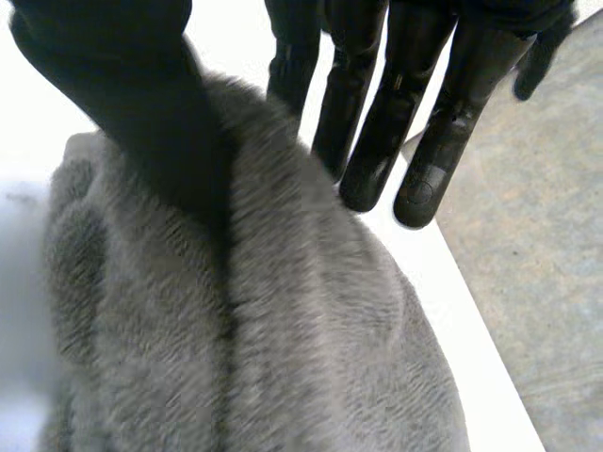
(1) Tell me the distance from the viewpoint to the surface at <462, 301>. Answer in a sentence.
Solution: From the lens, the surface at <462, 301> is about 59.2 cm away.
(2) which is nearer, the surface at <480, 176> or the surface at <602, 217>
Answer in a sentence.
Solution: Comparing the surface at <480, 176> with the surface at <602, 217>, the nearer to the camera is the surface at <602, 217>.
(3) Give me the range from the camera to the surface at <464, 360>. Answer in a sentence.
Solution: The camera's distance to the surface at <464, 360> comes out to 45.6 cm.
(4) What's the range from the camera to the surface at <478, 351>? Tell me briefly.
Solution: The surface at <478, 351> is at a depth of 52.3 cm.
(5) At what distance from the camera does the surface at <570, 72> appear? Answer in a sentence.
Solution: Seen from the camera, the surface at <570, 72> lies at a depth of 69.9 cm.
